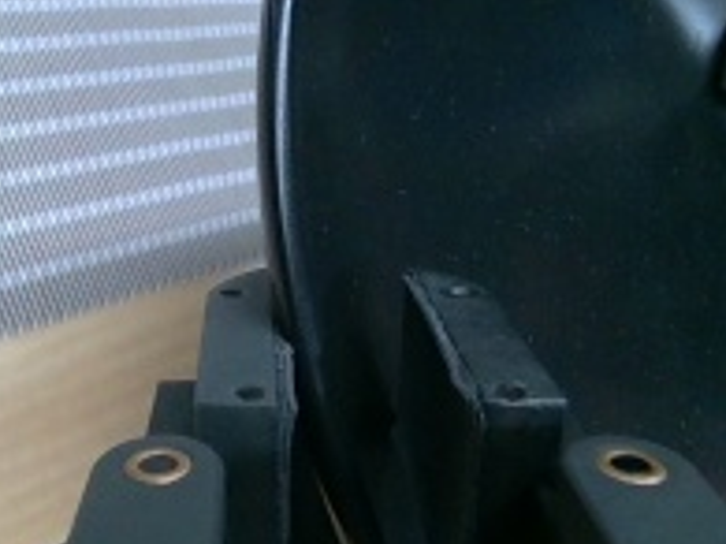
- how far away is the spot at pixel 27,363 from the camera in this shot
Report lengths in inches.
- 6.9 inches
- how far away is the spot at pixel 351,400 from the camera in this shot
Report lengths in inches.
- 4.1 inches
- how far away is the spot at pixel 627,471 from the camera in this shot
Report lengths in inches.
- 2.9 inches
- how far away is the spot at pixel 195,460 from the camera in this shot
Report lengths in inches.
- 2.8 inches
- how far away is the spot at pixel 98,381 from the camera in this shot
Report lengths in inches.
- 7.3 inches
